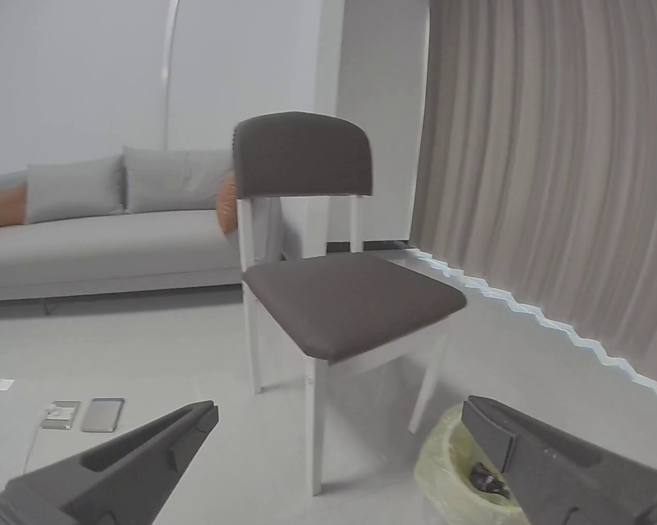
Depth comparison between point (428, 130) and point (556, 272): which is farther? Between point (428, 130) and point (556, 272), the object deeper in the scene is point (428, 130).
Point (555, 274) is how far from the camera? From the viewpoint of this photo, point (555, 274) is 4.1 feet away.
Please compare point (386, 224) and point (548, 110) and say which is nearer to the camera. From the camera's viewpoint, the closer of point (386, 224) and point (548, 110) is point (548, 110).
How far away does point (303, 87) sit from the point where this was shot? Relative to the camera, point (303, 87) sits at a depth of 4.1 feet.
Find the distance between point (92, 222) and point (386, 224). The real-world distance between point (92, 222) and point (386, 224) is approximately 7.1 feet.
